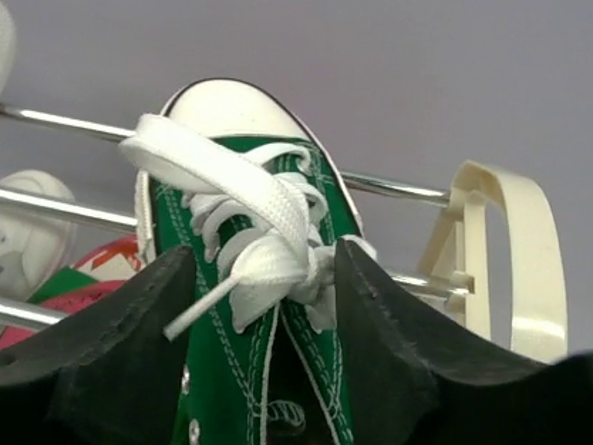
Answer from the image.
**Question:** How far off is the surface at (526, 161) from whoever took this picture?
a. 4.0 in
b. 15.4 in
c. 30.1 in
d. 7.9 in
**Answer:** b. 15.4 in

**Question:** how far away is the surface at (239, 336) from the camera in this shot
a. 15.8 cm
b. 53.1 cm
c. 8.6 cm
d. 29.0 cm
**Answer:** a. 15.8 cm

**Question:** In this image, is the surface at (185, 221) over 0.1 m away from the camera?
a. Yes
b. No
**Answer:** a. Yes

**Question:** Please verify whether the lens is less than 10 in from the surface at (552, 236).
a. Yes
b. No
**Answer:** a. Yes

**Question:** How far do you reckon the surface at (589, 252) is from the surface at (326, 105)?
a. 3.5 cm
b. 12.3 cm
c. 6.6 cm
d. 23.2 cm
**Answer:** d. 23.2 cm

